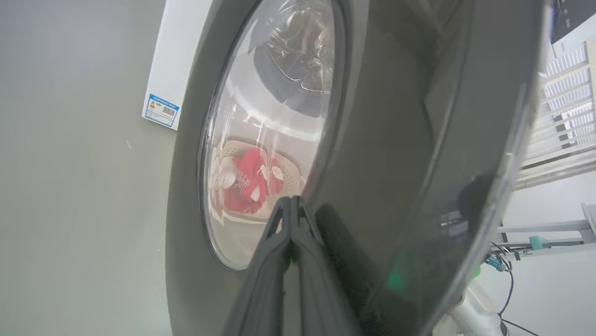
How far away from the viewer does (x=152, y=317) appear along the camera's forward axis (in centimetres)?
52.4
